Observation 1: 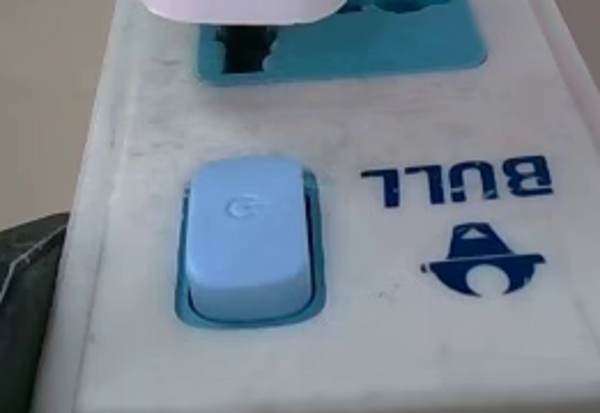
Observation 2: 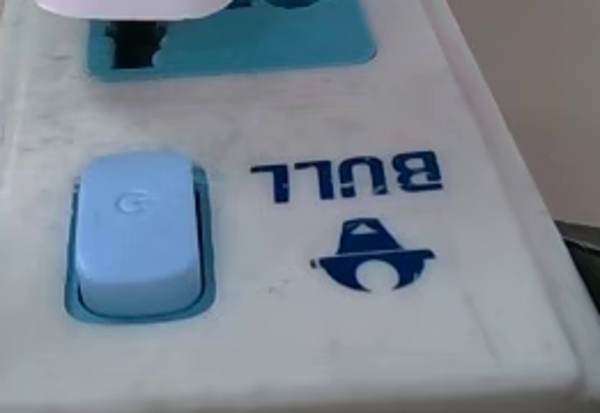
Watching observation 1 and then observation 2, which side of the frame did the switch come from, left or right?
right
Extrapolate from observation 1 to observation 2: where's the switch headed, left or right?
left
